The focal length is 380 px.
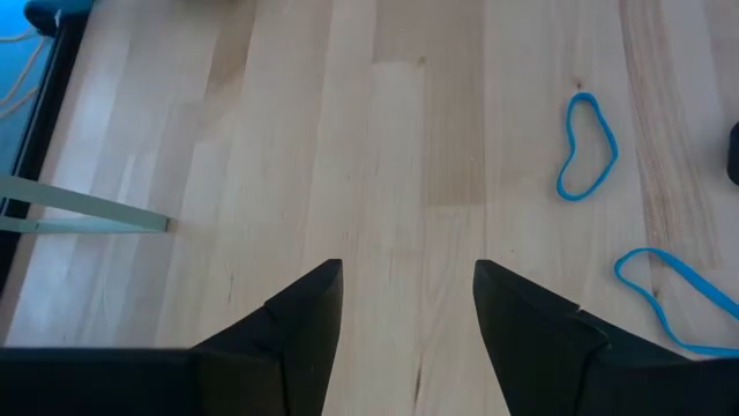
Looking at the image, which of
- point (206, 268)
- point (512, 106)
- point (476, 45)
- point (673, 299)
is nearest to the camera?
point (673, 299)

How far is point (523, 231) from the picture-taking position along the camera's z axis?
0.25 m

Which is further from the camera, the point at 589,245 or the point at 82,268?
the point at 82,268

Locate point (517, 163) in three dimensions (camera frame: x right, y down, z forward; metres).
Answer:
(0.102, -0.034, 0.262)

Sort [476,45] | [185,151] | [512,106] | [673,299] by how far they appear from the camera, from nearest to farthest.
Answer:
[673,299] → [512,106] → [476,45] → [185,151]

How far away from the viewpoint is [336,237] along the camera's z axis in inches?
11.62

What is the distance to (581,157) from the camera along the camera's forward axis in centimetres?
24.9

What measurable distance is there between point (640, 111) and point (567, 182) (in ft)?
0.22

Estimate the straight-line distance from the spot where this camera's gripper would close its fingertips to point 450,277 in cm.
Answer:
15.6

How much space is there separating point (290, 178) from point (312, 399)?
0.27 meters

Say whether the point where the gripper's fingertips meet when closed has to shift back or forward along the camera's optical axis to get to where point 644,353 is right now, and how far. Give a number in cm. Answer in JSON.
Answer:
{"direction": "back", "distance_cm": 5.1}

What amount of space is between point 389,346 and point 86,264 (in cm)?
33.8

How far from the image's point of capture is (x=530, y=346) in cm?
7.4

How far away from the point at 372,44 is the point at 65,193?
27.2cm

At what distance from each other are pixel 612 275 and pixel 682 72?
14.3 centimetres

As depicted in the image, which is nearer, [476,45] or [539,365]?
[539,365]

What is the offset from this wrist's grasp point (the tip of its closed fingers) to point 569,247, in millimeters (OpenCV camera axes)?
(115, 4, 127)

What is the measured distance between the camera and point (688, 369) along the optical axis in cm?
4.2

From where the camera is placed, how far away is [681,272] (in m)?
0.21

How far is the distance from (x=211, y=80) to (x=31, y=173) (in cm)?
26.6

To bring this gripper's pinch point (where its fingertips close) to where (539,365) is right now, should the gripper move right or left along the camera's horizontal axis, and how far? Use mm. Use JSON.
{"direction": "right", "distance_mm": 22}

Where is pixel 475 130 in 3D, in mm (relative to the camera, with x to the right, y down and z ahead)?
(76, -61, 279)

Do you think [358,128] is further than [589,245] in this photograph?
Yes

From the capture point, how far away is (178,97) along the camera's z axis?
40.4 centimetres

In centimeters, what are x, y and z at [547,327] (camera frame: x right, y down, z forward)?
(3.2, 2.1, 6.8)

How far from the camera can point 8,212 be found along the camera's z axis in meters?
0.43

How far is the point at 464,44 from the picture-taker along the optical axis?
302 millimetres
